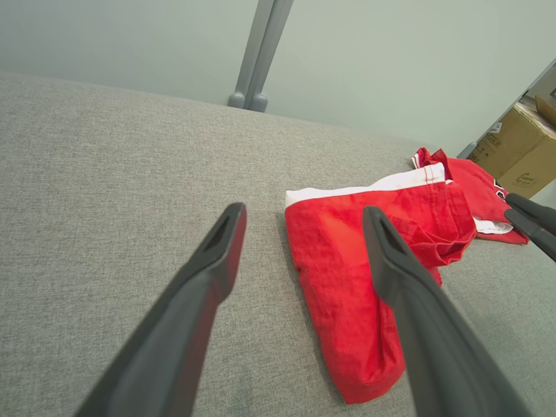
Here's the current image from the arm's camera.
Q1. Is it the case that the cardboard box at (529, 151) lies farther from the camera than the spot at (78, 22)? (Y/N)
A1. Y.

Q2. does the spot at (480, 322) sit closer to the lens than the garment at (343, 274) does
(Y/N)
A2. N.

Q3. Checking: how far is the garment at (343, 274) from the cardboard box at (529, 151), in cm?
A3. From the garment at (343, 274) to the cardboard box at (529, 151) it is 106.1 cm.

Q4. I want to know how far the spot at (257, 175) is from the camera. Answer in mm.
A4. The distance between the lens and the spot at (257, 175) is 303 mm.

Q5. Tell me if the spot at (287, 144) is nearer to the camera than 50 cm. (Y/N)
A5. Y.

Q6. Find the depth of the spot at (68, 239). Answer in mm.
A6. The spot at (68, 239) appears at a camera distance of 199 mm.

